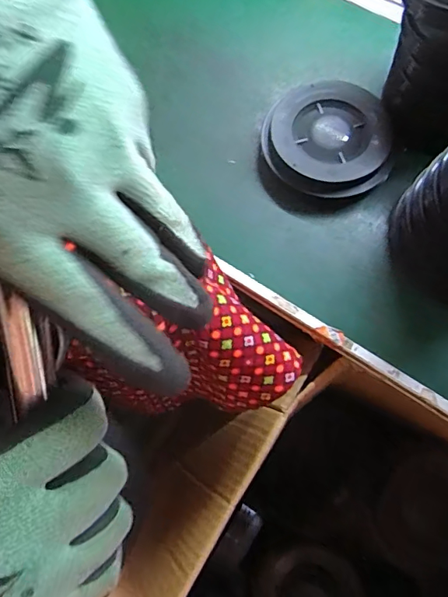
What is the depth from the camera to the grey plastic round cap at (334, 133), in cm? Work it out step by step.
Edges: (260, 141), (392, 141)
Real size parallel to the image plane ~ 12.2 cm
Size in the image = 392 - 260 = 132 px
Focal length ~ 470 px
Depth = focal length * real size / size in the image = 470 * 12.2 / 132 = 43.4 cm
